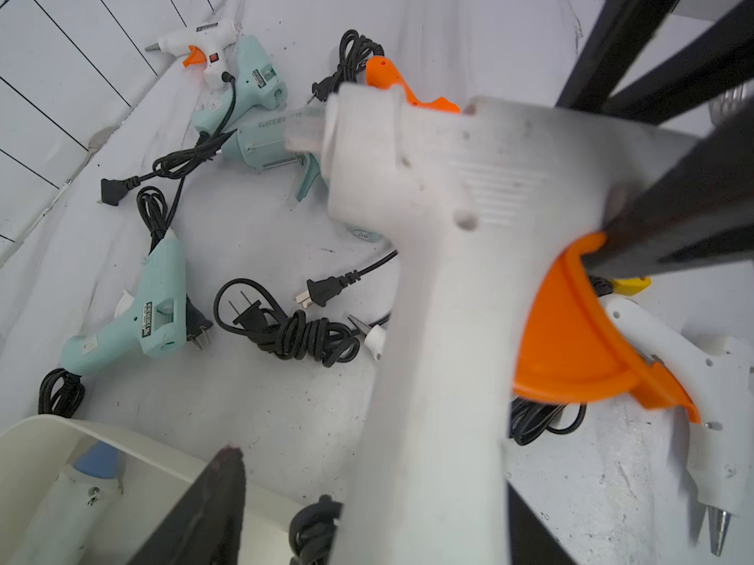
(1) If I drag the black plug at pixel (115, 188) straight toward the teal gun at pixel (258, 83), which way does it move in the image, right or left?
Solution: right
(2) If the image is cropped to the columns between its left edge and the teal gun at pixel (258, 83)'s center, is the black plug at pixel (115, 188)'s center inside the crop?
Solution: yes
